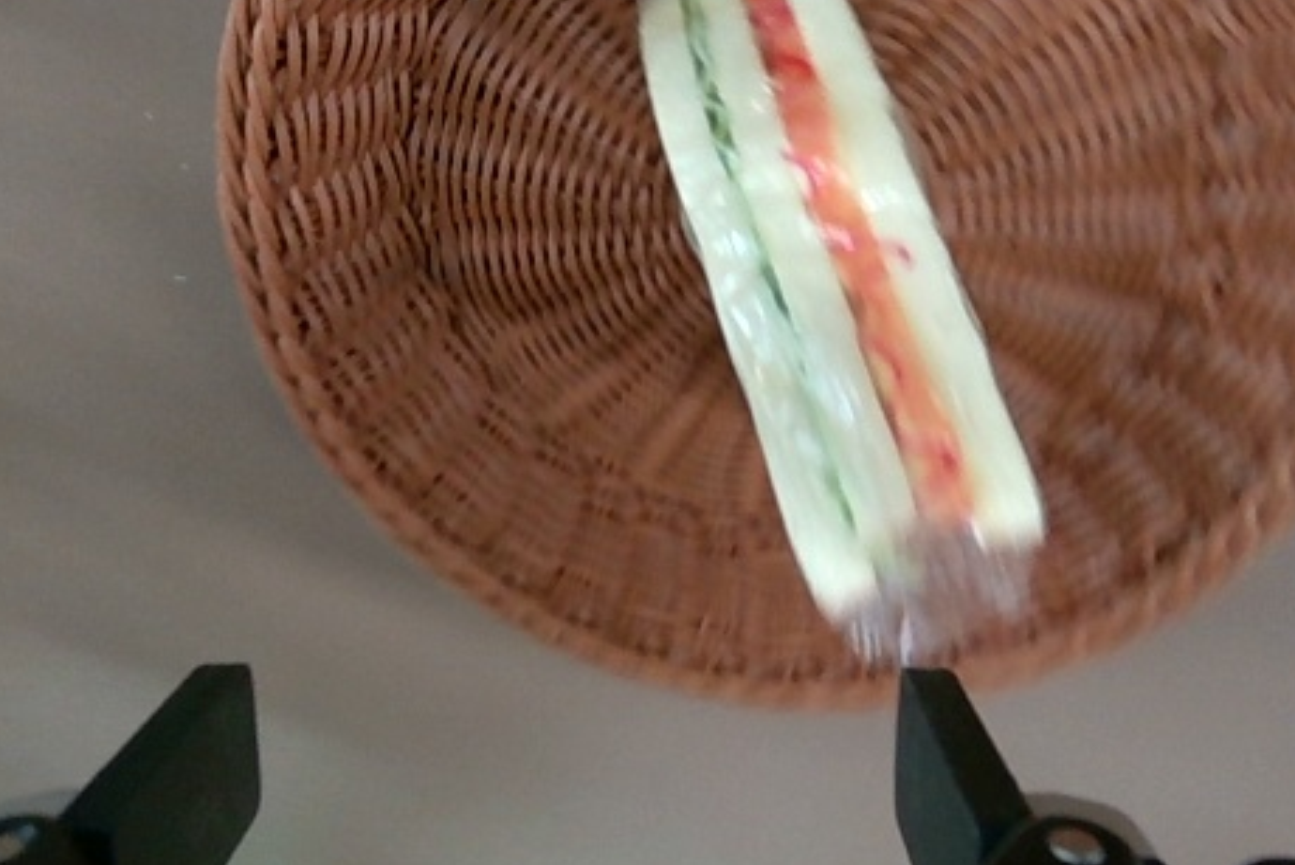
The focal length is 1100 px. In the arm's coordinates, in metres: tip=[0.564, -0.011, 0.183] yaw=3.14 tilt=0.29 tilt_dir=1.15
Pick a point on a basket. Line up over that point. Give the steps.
Basket: at (465, 350)
Spot straight below the gripper: (691, 269)
Gap right in the image ~ -0.070 m
Gap up in the image ~ -0.030 m
Image right, in the arm's axes = (cos(yaw), sin(yaw)) = (cos(3.14), sin(3.14)) = (-1.000, 0.002)
Image up, in the arm's axes = (-sin(yaw), cos(yaw)) = (-0.002, -1.000)
Move = gap right * image right + gap up * image up = -0.070 * (-1.000, 0.002) + (-0.030) * (-0.002, -1.000) = (0.070, 0.030) m
New position = tip + move = (0.564, -0.011) + (0.070, 0.030) = (0.634, 0.019) m
Distance to move = sqrt(0.070**2 + 0.030**2) = 0.076 m
Lined up before moving (within 0.02 m)? 0.076 >= 0.02, so no
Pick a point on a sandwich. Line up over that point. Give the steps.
Sandwich: at (843, 322)
Spot straight below the gripper: (691, 269)
Gap right in the image ~ 0.040 m
Gap up in the image ~ 0.022 m (as if seen from straight overhead; perspective puts the point's pixel below the landing spot)
Image right, in the arm's axes = (cos(yaw), sin(yaw)) = (cos(3.14), sin(3.14)) = (-1.000, 0.002)
Image up, in the arm's axes = (-sin(yaw), cos(yaw)) = (-0.002, -1.000)
Move = gap right * image right + gap up * image up = 0.040 * (-1.000, 0.002) + 0.022 * (-0.002, -1.000) = (-0.040, -0.022) m
New position = tip + move = (0.564, -0.011) + (-0.040, -0.022) = (0.524, -0.033) m
Distance to move = sqrt((-0.040)**2 + (-0.022)**2) = 0.046 m
Lined up before moving (within 0.02 m)? 0.046 >= 0.02, so no
